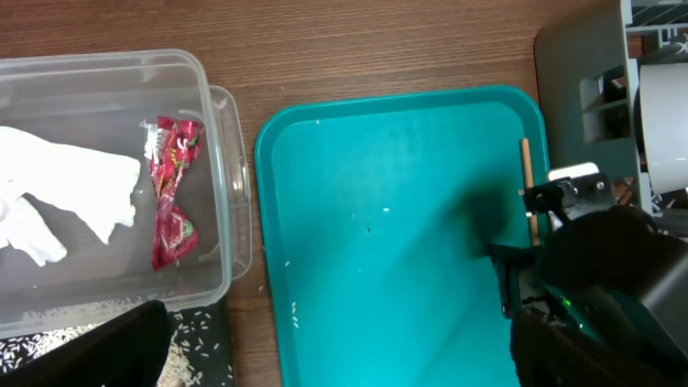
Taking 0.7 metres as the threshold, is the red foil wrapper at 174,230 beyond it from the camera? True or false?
False.
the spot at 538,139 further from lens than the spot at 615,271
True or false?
True.
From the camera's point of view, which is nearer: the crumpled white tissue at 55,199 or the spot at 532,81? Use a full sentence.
Depth-wise, of the crumpled white tissue at 55,199 and the spot at 532,81, the nearer is the crumpled white tissue at 55,199.
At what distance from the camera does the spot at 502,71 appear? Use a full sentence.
The spot at 502,71 appears at a camera distance of 0.390 metres.
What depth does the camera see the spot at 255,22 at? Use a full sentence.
Seen from the camera, the spot at 255,22 lies at a depth of 0.358 metres.
